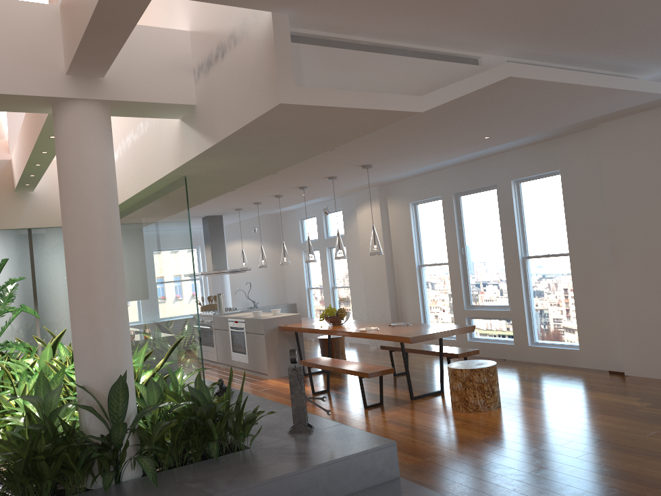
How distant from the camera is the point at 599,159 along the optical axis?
262 inches

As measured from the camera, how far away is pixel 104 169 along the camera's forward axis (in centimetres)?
351

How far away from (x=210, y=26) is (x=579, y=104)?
2.87 meters

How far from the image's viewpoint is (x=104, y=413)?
11.1 feet

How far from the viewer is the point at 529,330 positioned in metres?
7.68

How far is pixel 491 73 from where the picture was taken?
361 centimetres

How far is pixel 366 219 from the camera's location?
10266 millimetres

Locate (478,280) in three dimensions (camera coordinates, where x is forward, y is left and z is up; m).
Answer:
(8.43, -2.08, -0.45)

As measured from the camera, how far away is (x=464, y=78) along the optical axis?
12.1 ft

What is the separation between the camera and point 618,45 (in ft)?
12.7

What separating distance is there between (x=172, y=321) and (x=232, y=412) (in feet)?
4.70

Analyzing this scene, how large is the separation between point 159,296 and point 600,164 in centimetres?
489

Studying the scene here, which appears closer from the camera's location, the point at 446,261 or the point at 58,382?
the point at 58,382

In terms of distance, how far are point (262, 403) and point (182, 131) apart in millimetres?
2369

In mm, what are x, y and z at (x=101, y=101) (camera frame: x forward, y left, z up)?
(3536, 1356, 866)

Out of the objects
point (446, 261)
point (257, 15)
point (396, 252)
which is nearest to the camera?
point (257, 15)

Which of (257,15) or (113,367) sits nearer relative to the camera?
(257,15)

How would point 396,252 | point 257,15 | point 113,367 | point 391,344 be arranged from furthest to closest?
point 396,252 > point 391,344 > point 113,367 > point 257,15

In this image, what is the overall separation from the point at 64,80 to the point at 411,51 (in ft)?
6.57

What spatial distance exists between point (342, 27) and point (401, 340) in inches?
141

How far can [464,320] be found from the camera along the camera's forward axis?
28.2 feet

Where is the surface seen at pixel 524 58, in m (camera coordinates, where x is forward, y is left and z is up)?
(3.95, -1.27, 1.25)

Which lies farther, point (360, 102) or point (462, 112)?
point (462, 112)
